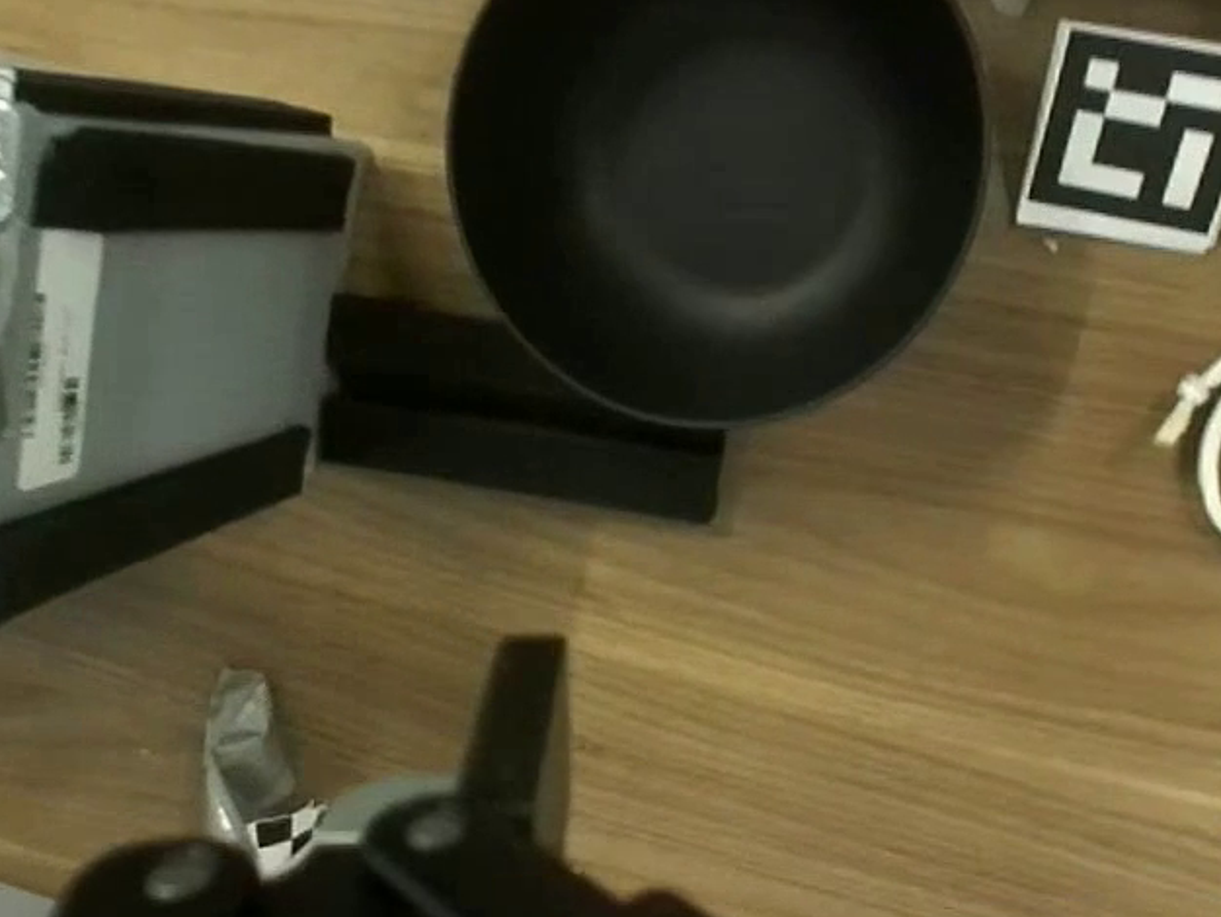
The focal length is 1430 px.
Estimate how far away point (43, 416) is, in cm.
38.1
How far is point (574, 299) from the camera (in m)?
0.491
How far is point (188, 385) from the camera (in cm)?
44.9
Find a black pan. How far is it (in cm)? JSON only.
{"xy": [718, 86], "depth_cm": 48.8}
